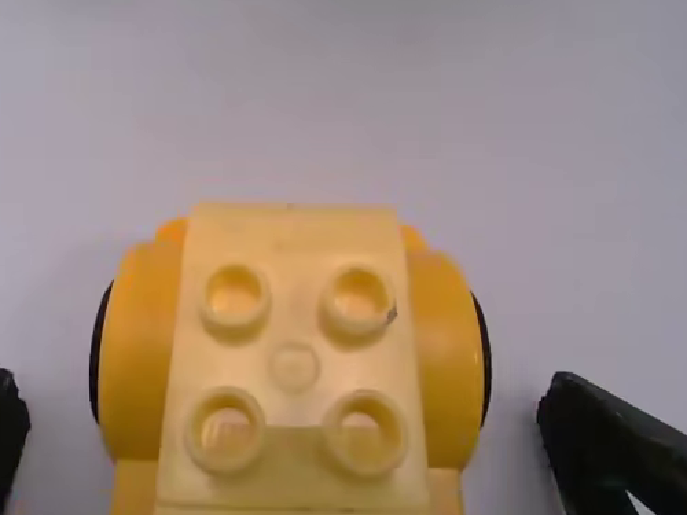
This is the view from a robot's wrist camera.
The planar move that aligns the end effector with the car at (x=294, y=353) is 0.2 centimeters to the right and 2.6 centimeters up.
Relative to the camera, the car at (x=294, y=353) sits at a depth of 6.8 centimeters.
